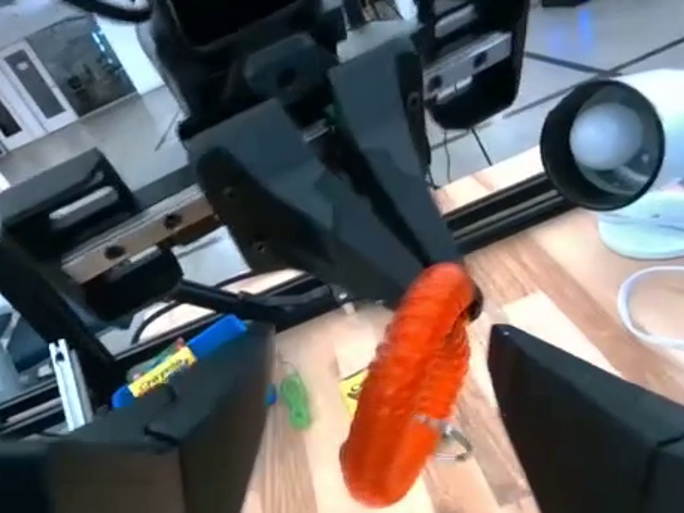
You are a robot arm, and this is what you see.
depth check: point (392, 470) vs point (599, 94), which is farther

point (599, 94)

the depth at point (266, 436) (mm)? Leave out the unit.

463

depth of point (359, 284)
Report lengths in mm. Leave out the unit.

132

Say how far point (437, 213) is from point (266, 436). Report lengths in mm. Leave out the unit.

395

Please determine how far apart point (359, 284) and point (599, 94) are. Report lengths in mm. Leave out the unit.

389

